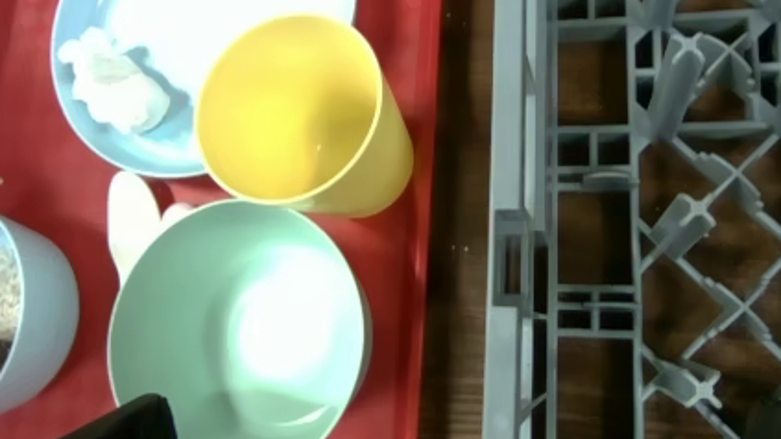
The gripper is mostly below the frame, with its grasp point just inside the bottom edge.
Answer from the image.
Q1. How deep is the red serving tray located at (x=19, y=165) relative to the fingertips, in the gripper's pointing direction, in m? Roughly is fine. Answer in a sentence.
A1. The gripper's remaining advance to be level with the red serving tray located at (x=19, y=165) is 0.26 m.

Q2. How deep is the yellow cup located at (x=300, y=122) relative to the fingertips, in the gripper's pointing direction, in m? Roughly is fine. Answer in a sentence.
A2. The gripper's remaining advance to be level with the yellow cup located at (x=300, y=122) is 0.20 m.

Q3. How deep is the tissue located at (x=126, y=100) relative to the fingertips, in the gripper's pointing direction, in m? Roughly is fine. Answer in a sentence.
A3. The gripper's remaining advance to be level with the tissue located at (x=126, y=100) is 0.24 m.

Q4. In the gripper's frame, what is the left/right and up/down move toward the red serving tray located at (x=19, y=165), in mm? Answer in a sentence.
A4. It's 263 mm to the left and 52 mm down in the gripper's frame.

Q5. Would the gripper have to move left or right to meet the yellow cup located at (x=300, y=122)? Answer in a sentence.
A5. Aligning the TCP with the yellow cup located at (x=300, y=122) requires a shift to the left.

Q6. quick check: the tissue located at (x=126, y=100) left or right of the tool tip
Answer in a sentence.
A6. To grasp the tissue located at (x=126, y=100), the jaws have to slide left.

